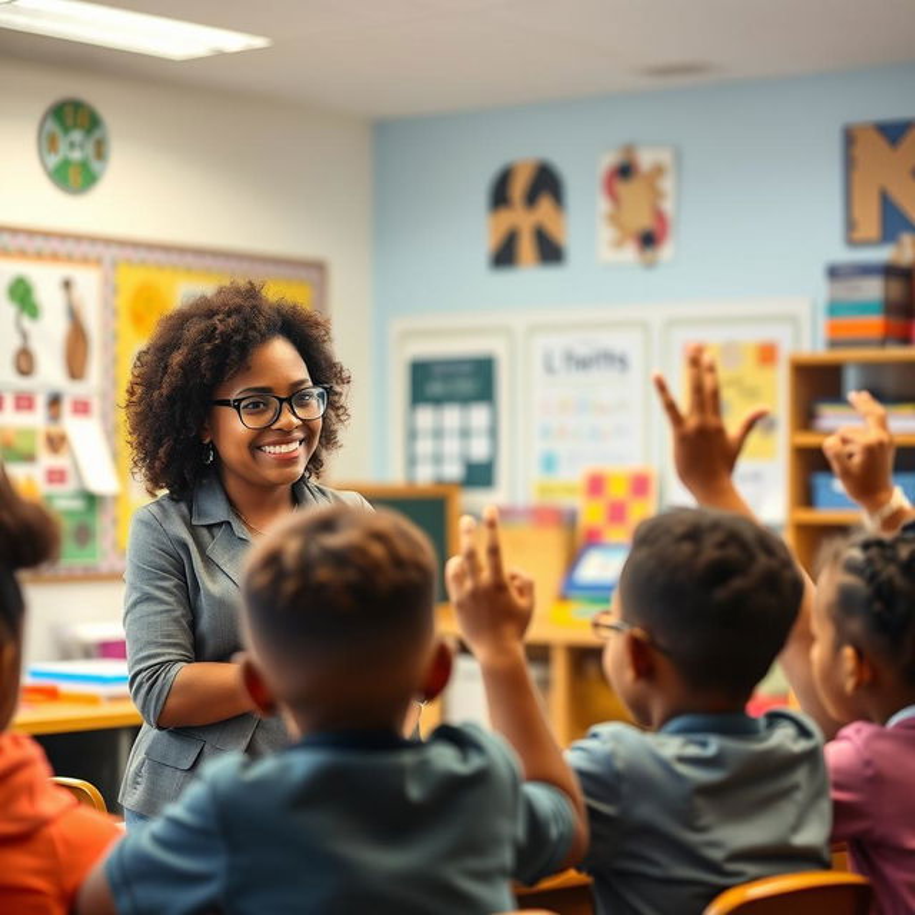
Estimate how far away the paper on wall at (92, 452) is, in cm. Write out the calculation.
Opposite edges: (80, 417), (104, 496)
True size ≈ 27.5 cm
Size in pixels = √((104 - 80)² + (496 - 417)²) = 83 px
Focal length ≈ 1720 px
Depth = focal length × true size / size in pixels = 1720 × 27.5 / 83 = 569.9 cm
